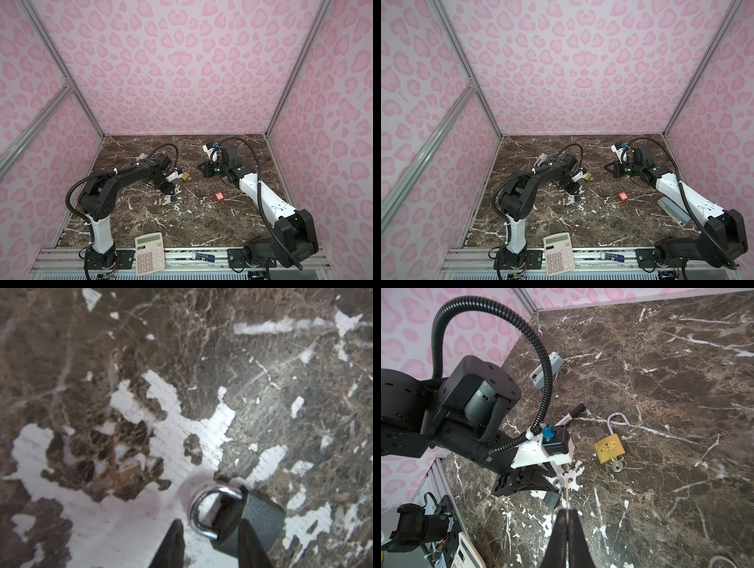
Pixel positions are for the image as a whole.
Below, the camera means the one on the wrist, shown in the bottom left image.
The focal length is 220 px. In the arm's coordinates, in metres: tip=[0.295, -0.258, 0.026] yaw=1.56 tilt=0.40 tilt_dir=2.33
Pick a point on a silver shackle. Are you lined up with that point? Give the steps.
Silver shackle: pixel (202, 516)
Going straight down, the gripper lands at: (197, 508)
Error right in the image ~ 0.003 m
Error up in the image ~ -0.007 m
Image right, in the arm's axes = (cos(yaw), sin(yaw)) = (cos(1.56), sin(1.56)) = (0.011, 1.000)
Image up, in the arm's axes = (-sin(yaw), cos(yaw)) = (-1.000, 0.011)
Move = error right * image right + error up * image up = 0.003 * (0.011, 1.000) + (-0.007) * (-1.000, 0.011) = (0.007, 0.003) m
New position = tip + move = (0.295, -0.258) + (0.007, 0.003) = (0.302, -0.255) m
Length of the move = sqrt(0.007**2 + 0.003**2) = 0.008 m
Lined up (within 0.02 m)? 0.008 < 0.02, so yes
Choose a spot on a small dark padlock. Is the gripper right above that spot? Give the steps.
Small dark padlock: pixel (263, 516)
Going straight down, the gripper lands at: (197, 508)
Error right in the image ~ 0.031 m
Error up in the image ~ -0.005 m
Image right, in the arm's axes = (cos(yaw), sin(yaw)) = (cos(1.56), sin(1.56)) = (0.011, 1.000)
Image up, in the arm's axes = (-sin(yaw), cos(yaw)) = (-1.000, 0.011)
Move = error right * image right + error up * image up = 0.031 * (0.011, 1.000) + (-0.005) * (-1.000, 0.011) = (0.005, 0.031) m
New position = tip + move = (0.295, -0.258) + (0.005, 0.031) = (0.300, -0.227) m
Length of the move = sqrt(0.005**2 + 0.031**2) = 0.031 m
Lined up (within 0.02 m)? 0.031 >= 0.02, so no
